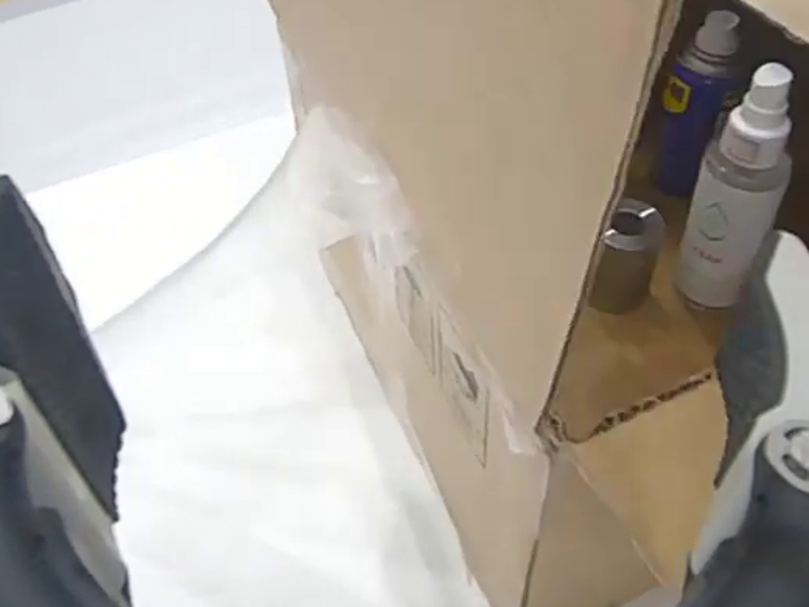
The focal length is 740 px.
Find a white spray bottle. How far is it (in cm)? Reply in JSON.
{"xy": [741, 190], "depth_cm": 34.0}
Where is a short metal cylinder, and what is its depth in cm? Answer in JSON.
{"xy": [632, 257], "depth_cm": 37.2}
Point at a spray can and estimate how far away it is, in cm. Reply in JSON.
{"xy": [702, 81], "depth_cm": 40.3}
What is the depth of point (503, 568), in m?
0.26
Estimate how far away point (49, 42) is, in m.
1.95
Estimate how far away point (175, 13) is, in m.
2.01
